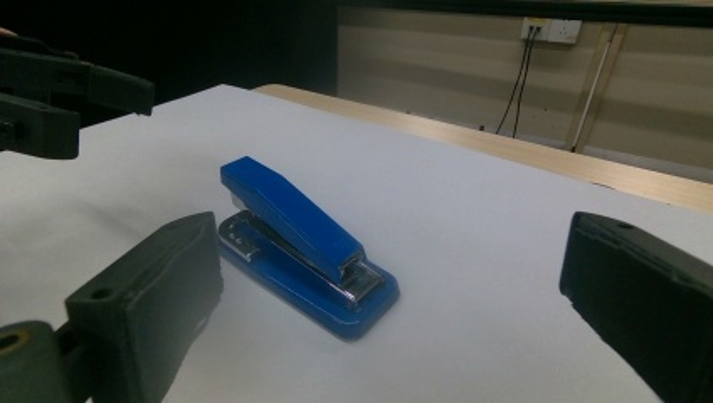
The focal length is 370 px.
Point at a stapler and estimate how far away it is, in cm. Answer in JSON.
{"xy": [286, 242], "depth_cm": 23.1}
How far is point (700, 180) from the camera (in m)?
1.154
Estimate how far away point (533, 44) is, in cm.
122.2
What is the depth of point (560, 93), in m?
1.255
